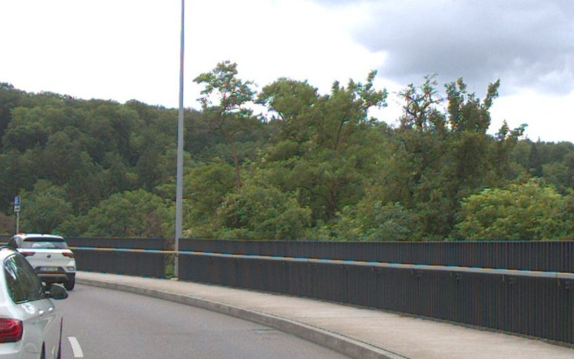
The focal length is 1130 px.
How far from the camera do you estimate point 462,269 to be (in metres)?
18.1

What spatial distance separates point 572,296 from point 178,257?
98.9 ft

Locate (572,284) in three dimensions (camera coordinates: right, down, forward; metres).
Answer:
(3.72, 1.30, 14.63)

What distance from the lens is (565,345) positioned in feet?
47.5

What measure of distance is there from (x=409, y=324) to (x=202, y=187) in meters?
29.3

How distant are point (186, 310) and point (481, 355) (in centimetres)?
1226

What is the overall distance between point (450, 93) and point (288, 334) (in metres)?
10.8

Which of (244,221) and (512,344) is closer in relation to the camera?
(512,344)

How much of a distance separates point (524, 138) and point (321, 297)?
21.3ft

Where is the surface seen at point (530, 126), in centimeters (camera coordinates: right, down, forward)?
(600, -124, 2786)

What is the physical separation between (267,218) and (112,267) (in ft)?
27.6

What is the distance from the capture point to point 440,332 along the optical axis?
16.7m

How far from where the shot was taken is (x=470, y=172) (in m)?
27.4

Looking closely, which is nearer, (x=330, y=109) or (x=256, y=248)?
(x=256, y=248)

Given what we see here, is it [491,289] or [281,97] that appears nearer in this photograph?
[491,289]

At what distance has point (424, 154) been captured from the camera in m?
29.4

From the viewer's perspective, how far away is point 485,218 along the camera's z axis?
23731 mm

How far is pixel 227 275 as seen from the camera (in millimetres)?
32701

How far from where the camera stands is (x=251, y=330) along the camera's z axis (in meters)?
19.2

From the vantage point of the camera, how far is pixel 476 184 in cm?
2712

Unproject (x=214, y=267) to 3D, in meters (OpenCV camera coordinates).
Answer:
(-2.19, 2.53, 33.71)

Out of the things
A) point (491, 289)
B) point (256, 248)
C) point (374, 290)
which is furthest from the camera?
point (256, 248)

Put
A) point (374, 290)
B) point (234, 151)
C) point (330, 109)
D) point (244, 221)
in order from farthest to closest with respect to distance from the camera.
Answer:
point (234, 151), point (244, 221), point (330, 109), point (374, 290)
